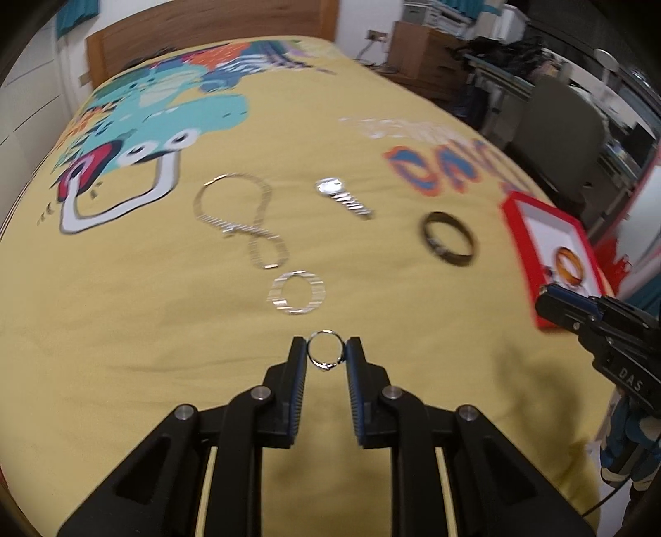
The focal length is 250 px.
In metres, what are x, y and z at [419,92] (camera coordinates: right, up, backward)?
(0.616, 1.250, -1.287)

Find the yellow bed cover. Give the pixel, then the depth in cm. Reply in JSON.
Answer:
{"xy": [123, 330], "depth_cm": 17.4}

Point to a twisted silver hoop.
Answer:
[296, 293]

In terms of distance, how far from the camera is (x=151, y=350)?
0.561ft

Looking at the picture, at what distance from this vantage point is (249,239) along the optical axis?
0.237 metres

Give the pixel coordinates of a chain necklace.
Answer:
(244, 223)

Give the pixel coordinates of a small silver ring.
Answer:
(324, 351)

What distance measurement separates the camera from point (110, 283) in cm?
19.3

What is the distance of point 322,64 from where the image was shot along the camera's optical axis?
2.482 ft

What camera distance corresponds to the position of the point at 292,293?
213 mm

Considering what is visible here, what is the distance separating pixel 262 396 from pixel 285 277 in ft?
0.493

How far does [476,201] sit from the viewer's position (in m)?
0.317

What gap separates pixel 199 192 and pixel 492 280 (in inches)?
14.05

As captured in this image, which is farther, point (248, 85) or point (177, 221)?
point (248, 85)

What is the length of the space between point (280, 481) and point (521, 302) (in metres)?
0.306

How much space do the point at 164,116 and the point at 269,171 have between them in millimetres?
402

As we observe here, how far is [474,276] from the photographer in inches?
9.60

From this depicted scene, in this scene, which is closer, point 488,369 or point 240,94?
point 488,369

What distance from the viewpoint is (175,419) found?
2.41 inches

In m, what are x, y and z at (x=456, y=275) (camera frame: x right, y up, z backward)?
(0.135, 0.004, -0.242)

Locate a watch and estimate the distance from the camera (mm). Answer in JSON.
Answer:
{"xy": [342, 196], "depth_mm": 280}

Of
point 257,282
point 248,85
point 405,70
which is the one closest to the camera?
point 257,282

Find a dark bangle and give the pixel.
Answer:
(448, 239)
